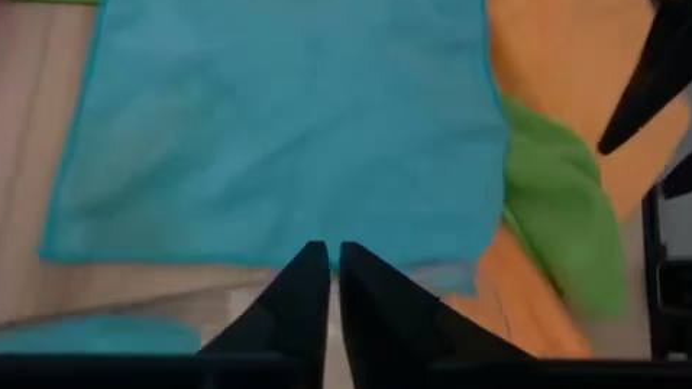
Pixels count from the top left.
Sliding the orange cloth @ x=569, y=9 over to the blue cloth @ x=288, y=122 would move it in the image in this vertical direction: down.
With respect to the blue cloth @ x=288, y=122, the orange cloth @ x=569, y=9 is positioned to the right in the frame.
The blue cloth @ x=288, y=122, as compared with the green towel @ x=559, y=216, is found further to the left in the image.
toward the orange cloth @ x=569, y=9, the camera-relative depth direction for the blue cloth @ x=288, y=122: farther
